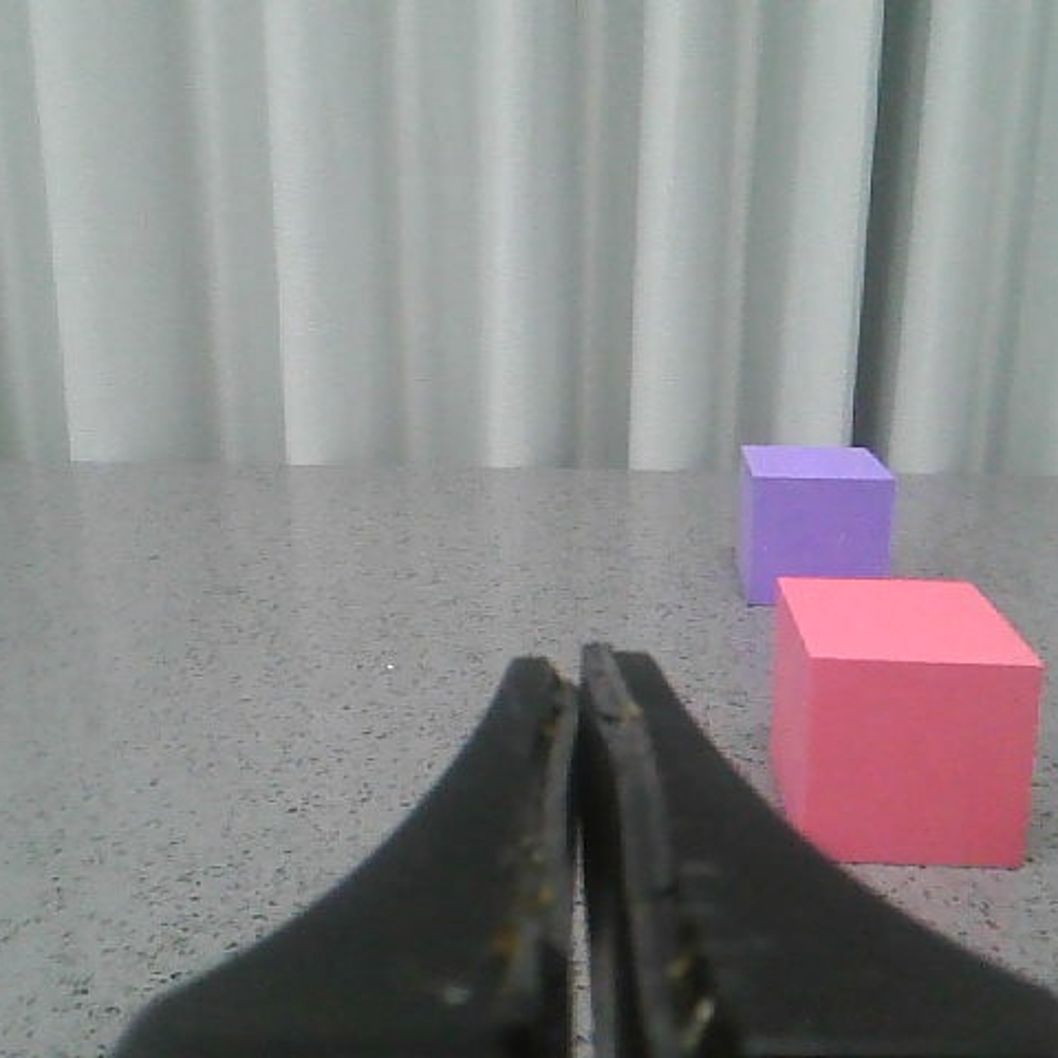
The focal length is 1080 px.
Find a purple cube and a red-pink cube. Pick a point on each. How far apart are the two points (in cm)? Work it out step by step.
Purple cube: pixel (816, 523), depth ≈ 46.9 cm
Red-pink cube: pixel (902, 715), depth ≈ 28.2 cm
Difference across the image ≈ 4.7 cm
Depth difference = 46.9 − 28.2 = 18.7 cm
Straight-line distance = √(difference across the image² + depth difference²) = √(4.7² + 18.7²) = 19.3 cm
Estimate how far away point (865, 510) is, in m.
0.47
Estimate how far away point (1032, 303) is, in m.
0.71
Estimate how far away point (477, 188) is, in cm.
68.3
